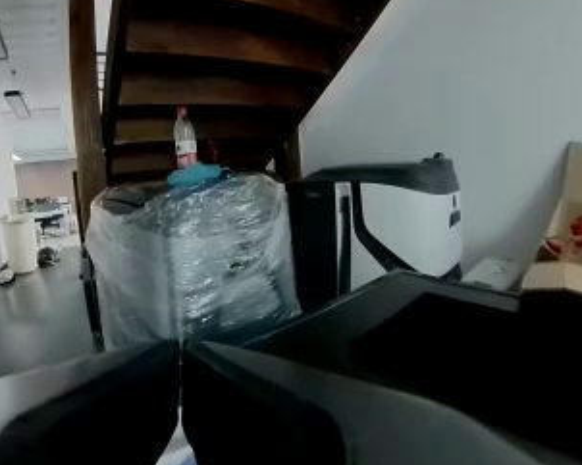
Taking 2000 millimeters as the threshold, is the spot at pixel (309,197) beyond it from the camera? No.
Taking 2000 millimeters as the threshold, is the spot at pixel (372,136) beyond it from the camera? No.
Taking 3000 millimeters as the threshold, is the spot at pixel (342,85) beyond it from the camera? No.
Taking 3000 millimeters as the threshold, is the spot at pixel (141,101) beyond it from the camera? No.
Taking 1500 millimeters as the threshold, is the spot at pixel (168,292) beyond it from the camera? No.
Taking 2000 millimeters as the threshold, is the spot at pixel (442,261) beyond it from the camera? No.
